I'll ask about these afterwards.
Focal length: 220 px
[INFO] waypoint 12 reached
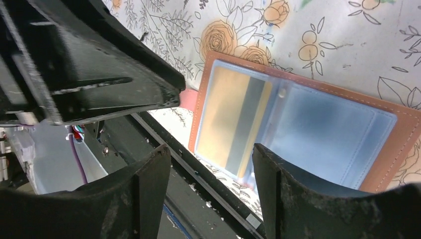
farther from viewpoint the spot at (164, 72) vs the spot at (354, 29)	the spot at (164, 72)
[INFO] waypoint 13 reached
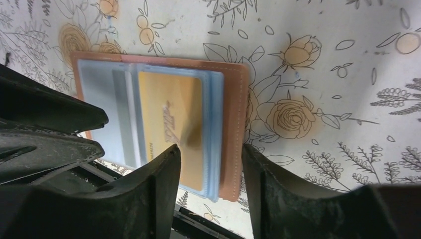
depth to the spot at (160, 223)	9.1 centimeters
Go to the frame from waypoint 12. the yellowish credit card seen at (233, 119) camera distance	18.4 centimeters
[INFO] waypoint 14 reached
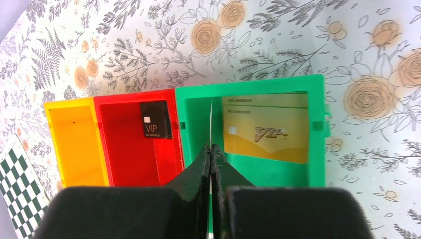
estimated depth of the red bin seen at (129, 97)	22.3 centimeters
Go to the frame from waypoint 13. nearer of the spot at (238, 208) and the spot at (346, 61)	the spot at (346, 61)
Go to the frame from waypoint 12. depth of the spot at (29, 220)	4.1 centimeters
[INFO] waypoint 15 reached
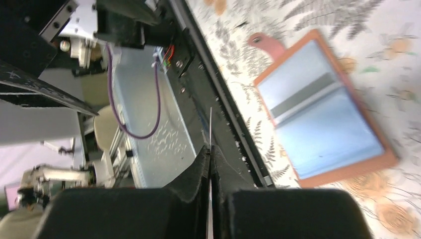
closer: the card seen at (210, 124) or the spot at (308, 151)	the spot at (308, 151)
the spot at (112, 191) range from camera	3.3 centimeters
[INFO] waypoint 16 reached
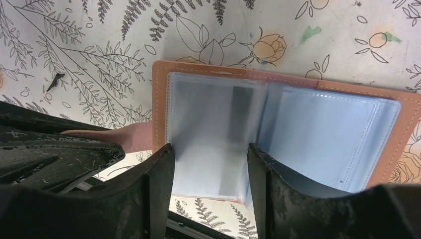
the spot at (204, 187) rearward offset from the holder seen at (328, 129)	3.1 centimeters
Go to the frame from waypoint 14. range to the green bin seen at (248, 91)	16.4 centimeters
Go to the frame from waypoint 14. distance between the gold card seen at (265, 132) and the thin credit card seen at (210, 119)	5.7 centimeters
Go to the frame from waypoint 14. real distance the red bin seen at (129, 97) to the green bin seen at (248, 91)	12.8 centimeters
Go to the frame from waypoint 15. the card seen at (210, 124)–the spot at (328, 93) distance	21.6 centimeters
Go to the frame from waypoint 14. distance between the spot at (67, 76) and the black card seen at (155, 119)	24.0 centimeters
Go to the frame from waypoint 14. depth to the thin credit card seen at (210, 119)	21.8 centimeters
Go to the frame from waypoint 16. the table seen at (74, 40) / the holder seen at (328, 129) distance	18.1 centimeters
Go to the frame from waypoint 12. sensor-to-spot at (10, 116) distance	13.6 centimeters
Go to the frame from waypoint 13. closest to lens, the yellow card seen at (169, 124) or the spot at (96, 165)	the yellow card seen at (169, 124)
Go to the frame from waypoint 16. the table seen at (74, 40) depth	15.1 centimeters
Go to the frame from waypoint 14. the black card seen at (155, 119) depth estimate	28.6 centimeters
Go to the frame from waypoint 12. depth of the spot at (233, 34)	18.1 centimeters
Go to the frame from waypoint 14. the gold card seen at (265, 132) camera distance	21.7 centimeters
